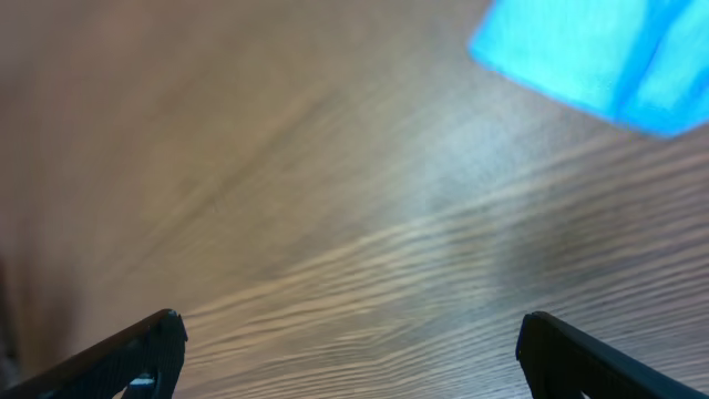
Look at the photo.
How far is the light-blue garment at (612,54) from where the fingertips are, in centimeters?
22.6

